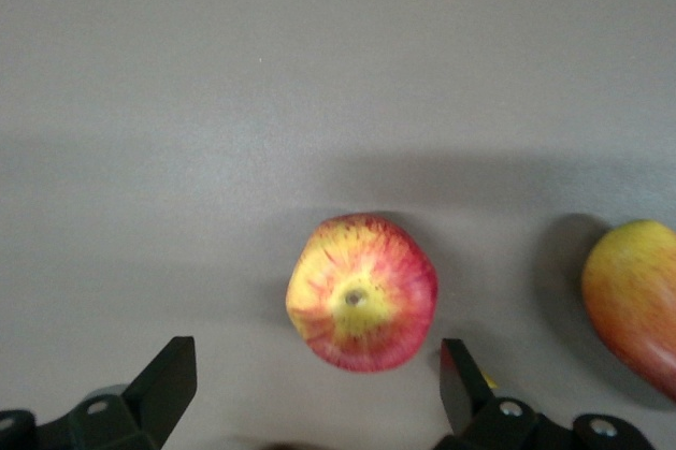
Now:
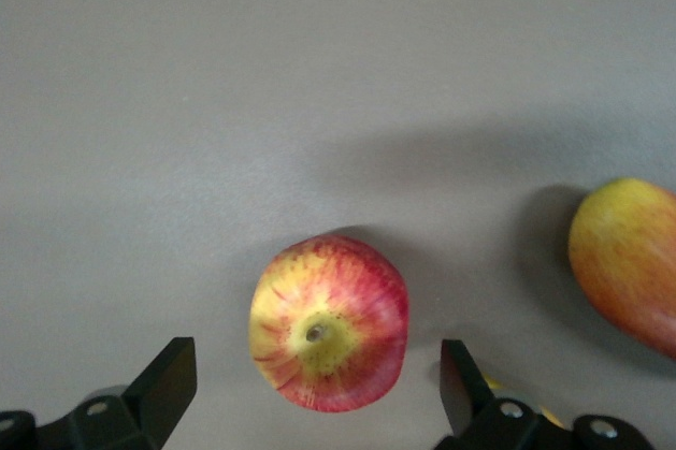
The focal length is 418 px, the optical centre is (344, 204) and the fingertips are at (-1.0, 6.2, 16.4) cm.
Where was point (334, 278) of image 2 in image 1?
[382, 253]
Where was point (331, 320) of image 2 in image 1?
[369, 289]
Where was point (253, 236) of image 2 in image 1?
[294, 201]
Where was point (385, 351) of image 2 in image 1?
[413, 326]
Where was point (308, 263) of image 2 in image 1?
[361, 235]
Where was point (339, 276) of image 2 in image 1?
[386, 252]
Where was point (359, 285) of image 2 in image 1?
[402, 263]
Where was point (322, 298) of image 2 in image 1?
[367, 269]
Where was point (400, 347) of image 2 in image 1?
[425, 325]
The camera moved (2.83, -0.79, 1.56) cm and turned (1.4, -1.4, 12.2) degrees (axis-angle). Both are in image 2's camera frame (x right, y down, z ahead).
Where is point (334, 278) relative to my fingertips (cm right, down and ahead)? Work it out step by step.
Same point in image 1: (382, 253)
Lens distortion: small
Corrected for the turn = (382, 253) rotated by (-1.4, 1.4, -12.2) degrees = (403, 253)
Disparity in x = 403 − 334 = 69 px
Pixels from centre = 403 − 344 = 59 px
Depth = (focal length × move right − pixels from centre × move ahead) / disparity = (418 × 2.83 − 59 × 1.56) / 69 = (1182.94 − 92.04) / 69 = 1090.9 / 69 = 15.8 cm
Right of the camera = (x − centre x) × depth / focal length = (334 − 344) × 15.8 / 418 = -0.4 cm
Down from the camera = (y − centre y) × depth / focal length = (278 − 204) × 15.8 / 418 = 2.8 cm
From the fingertips = (right, down, depth) − fingertips = (-0.4, 2.8, 15.8) − (-1.0, 6.2, 16.4) = (0.6, -3.4, -0.6) cm
Between the fingers? no
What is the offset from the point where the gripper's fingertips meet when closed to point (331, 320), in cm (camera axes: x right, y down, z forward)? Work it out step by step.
Same point in image 1: (369, 289)
Lens distortion: small
Corrected for the turn = (369, 289) rotated by (-1.4, 1.4, -12.2) degrees = (398, 291)
Disparity in x = 398 − 331 = 67 px
Pixels from centre = 398 − 344 = 54 px
Depth = (focal length × move right − pixels from centre × move ahead) / disparity = (418 × 2.83 − 54 × 1.56) / 67 = (1182.94 − 84.24) / 67 = 1098.7 / 67 = 16.4 cm
Right of the camera = (x − centre x) × depth / focal length = (331 − 344) × 16.4 / 418 = -0.5 cm
Down from the camera = (y − centre y) × depth / focal length = (320 − 204) × 16.4 / 418 = 4.6 cm
From the fingertips = (right, down, depth) − fingertips = (-0.5, 4.6, 16.4) − (-1.0, 6.2, 16.4) = (0.5, -1.6, 0.0) cm
Between the fingers? maybe
